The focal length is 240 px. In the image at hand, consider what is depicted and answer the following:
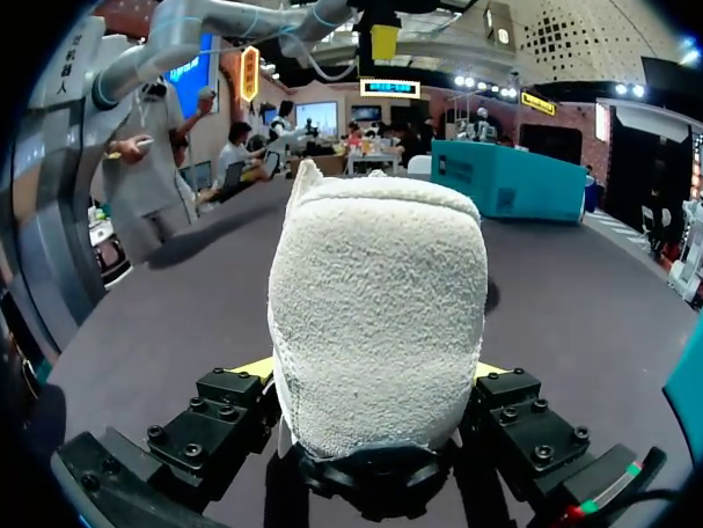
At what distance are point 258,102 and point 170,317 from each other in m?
5.443

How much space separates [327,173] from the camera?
256.2 centimetres

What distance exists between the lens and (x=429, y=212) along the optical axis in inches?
2.48

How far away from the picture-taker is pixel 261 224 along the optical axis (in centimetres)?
42.5

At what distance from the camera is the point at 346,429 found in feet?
0.200

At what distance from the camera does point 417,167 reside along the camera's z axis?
1543 mm

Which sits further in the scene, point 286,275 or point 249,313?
point 249,313

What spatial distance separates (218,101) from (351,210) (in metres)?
4.492

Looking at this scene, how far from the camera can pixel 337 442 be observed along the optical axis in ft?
0.200

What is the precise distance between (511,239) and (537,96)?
21.321 feet

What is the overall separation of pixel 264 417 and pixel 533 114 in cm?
703.8

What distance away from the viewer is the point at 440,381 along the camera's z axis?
0.200 feet

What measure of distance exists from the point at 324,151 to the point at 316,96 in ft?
14.315

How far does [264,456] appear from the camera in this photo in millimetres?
91

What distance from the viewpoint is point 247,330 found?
0.596 ft

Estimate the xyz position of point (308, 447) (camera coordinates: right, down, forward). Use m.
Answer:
(-0.015, 0.060, 0.063)

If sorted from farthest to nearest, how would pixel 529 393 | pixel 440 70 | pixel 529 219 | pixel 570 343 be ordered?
pixel 440 70 → pixel 529 219 → pixel 570 343 → pixel 529 393

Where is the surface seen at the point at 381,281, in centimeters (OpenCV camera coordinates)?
(0.8, 0.5, 6.2)

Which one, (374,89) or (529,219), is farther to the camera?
(374,89)

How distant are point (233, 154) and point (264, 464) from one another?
9.240 ft

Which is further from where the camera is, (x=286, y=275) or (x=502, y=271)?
(x=502, y=271)

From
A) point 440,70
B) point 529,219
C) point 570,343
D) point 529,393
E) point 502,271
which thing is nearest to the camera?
point 529,393

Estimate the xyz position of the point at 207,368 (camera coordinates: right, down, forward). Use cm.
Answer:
(-10.6, 7.5, 14.4)
